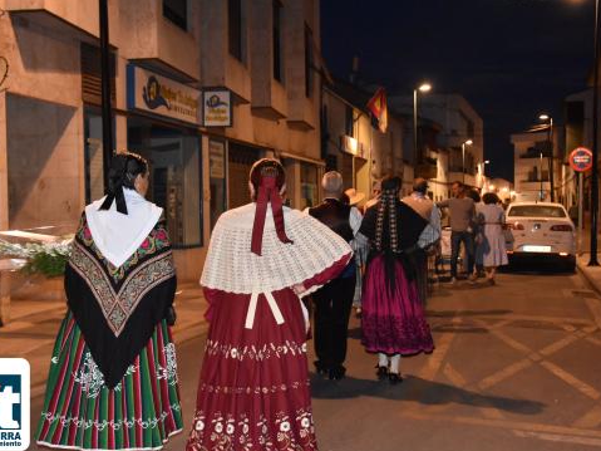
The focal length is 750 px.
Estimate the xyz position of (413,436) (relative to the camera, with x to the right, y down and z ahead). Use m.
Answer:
(0.80, 1.50, 5.30)

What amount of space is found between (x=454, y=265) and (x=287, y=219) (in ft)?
37.0

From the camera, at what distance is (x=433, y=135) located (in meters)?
64.7

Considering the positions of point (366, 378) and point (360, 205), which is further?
point (360, 205)

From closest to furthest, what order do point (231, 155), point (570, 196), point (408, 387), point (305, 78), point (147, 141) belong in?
point (408, 387) < point (147, 141) < point (231, 155) < point (305, 78) < point (570, 196)

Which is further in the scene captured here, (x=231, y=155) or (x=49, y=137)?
(x=231, y=155)

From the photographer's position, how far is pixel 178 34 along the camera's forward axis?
49.3 feet

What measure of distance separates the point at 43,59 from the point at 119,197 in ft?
25.4

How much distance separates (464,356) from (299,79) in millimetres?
17100

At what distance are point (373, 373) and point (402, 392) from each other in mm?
758

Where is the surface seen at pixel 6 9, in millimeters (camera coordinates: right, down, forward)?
(-4007, -2946, 10117)

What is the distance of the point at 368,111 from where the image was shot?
34525 mm

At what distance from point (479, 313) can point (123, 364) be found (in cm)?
807

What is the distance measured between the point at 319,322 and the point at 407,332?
0.84 m

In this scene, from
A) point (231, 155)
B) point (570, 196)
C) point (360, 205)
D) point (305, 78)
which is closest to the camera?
point (360, 205)

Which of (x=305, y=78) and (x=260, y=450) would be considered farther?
(x=305, y=78)

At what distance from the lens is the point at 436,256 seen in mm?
15048

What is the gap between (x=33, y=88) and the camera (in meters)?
10.7

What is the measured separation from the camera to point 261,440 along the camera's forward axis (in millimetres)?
4178

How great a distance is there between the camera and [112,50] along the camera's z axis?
13.0 m

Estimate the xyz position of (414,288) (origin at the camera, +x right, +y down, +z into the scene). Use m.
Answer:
(1.07, 0.59, 7.00)

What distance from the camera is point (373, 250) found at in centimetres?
704

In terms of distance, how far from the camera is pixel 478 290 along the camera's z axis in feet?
45.7
